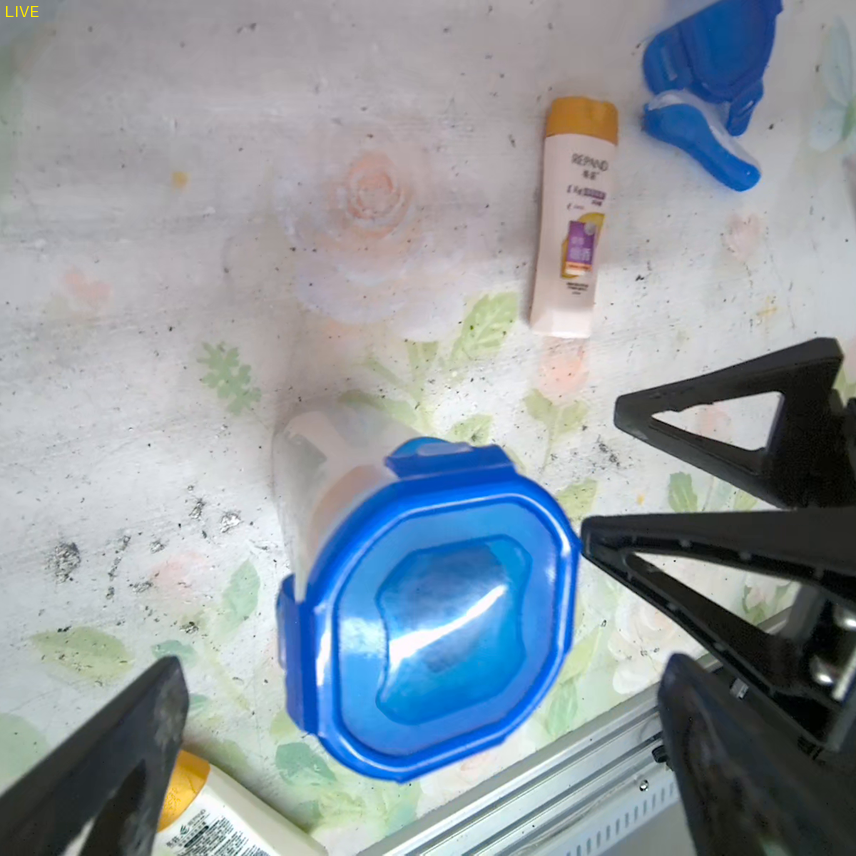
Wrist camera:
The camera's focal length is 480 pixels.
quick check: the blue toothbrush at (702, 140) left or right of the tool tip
My answer: right.

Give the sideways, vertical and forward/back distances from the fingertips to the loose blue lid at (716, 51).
Shift 0.182 meters to the right, 0.143 meters up and 0.303 meters forward.

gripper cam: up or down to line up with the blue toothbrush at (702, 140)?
Shift up, then it points at the blue toothbrush at (702, 140).

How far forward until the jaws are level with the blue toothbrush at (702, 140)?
0.283 meters or so.

